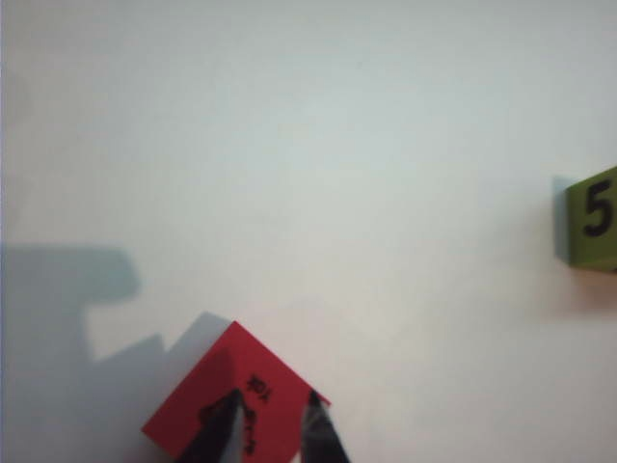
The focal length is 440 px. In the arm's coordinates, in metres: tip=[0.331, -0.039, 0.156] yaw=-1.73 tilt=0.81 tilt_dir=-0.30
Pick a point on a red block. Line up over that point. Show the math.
Red block: pixel (229, 361)
Where the gripper would land: (262, 389)
Offset right in the image: about -0.013 m
Offset up in the image: about 0.010 m
Image right, in the arm's axes = (cos(yaw), sin(yaw)) = (cos(-1.73), sin(-1.73)) = (-0.159, -0.987)
Image up, in the arm's axes = (-sin(yaw), cos(yaw)) = (0.987, -0.159)
Move = offset right * image right + offset up * image up = -0.013 * (-0.159, -0.987) + 0.010 * (0.987, -0.159) = (0.012, 0.011) m
Goal = tip + move = (0.331, -0.039) + (0.012, 0.011) = (0.343, -0.028) m
Length of the move = sqrt(0.012^2 + 0.011^2) = 0.016 m
Lined up already (within 0.02 m)? 0.016 < 0.02, so yes
